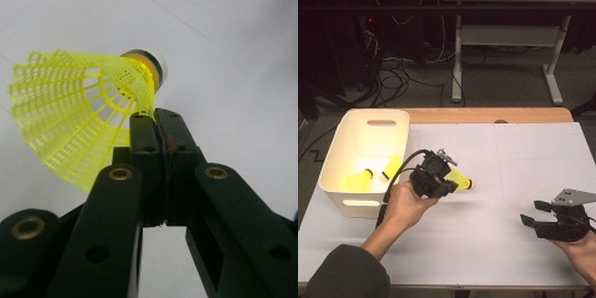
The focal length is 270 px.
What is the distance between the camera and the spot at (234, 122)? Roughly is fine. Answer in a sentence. From where the picture was taken, the spot at (234, 122) is about 0.21 meters away.
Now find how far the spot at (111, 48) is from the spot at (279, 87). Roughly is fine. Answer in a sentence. distance from the spot at (279, 87) to the spot at (111, 48) is roughly 0.14 meters
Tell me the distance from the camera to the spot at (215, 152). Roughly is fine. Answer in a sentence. The spot at (215, 152) is at a depth of 0.21 meters.
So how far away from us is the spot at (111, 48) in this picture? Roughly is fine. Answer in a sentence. In camera coordinates, the spot at (111, 48) has a depth of 0.22 meters.
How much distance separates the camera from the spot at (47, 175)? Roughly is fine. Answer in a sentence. The spot at (47, 175) appears at a camera distance of 0.19 meters.
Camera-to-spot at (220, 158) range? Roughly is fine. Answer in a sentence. In this image, the depth of the spot at (220, 158) is roughly 0.21 meters.
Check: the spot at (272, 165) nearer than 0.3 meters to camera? Yes
